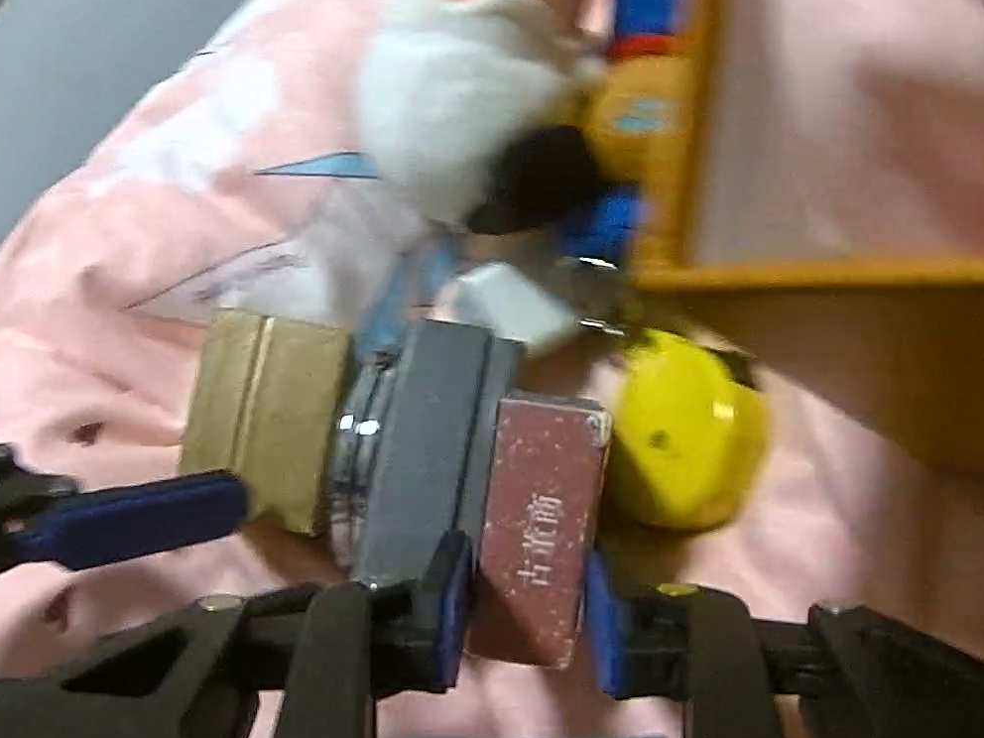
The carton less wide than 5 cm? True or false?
true
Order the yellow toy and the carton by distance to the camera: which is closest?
the carton
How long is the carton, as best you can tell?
5.5 cm
